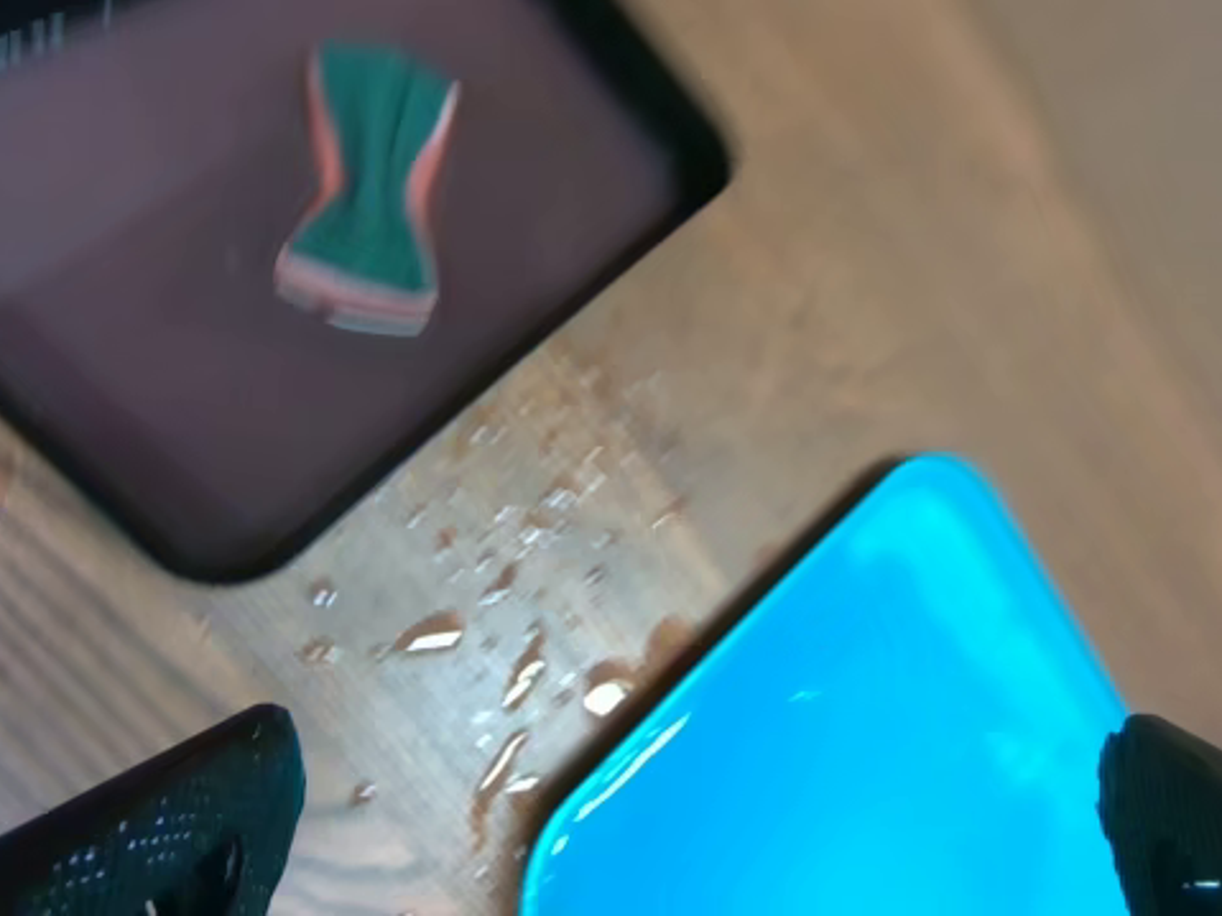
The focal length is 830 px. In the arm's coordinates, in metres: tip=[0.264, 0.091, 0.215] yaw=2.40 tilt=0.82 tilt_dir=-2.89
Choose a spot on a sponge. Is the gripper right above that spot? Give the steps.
Sponge: at (358, 276)
Where the gripper would land: (371, 666)
Gap right in the image ~ -0.020 m
Gap up in the image ~ 0.131 m
Image right, in the arm's axes = (cos(yaw), sin(yaw)) = (cos(2.40), sin(2.40)) = (-0.737, 0.675)
Image up, in the arm's axes = (-sin(yaw), cos(yaw)) = (-0.675, -0.737)
Move = gap right * image right + gap up * image up = -0.020 * (-0.737, 0.675) + 0.131 * (-0.675, -0.737) = (-0.074, -0.110) m
Target = tip + move = (0.264, 0.091) + (-0.074, -0.110) = (0.190, -0.019) m
Length of the move = sqrt((-0.074)**2 + (-0.110)**2) = 0.133 m
Lined up (within 0.02 m)? 0.133 >= 0.02, so no
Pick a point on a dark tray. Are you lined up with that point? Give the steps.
Dark tray: at (103, 177)
Where the gripper would land: (371, 666)
Gap right in the image ~ -0.098 m
Gap up in the image ~ 0.157 m
Image right, in the arm's axes = (cos(yaw), sin(yaw)) = (cos(2.40), sin(2.40)) = (-0.737, 0.675)
Image up, in the arm's axes = (-sin(yaw), cos(yaw)) = (-0.675, -0.737)
Move = gap right * image right + gap up * image up = -0.098 * (-0.737, 0.675) + 0.157 * (-0.675, -0.737) = (-0.034, -0.182) m
Target = tip + move = (0.264, 0.091) + (-0.034, -0.182) = (0.230, -0.091) m
Length of the move = sqrt((-0.034)**2 + (-0.182)**2) = 0.185 m
Lined up (within 0.02 m)? 0.185 >= 0.02, so no
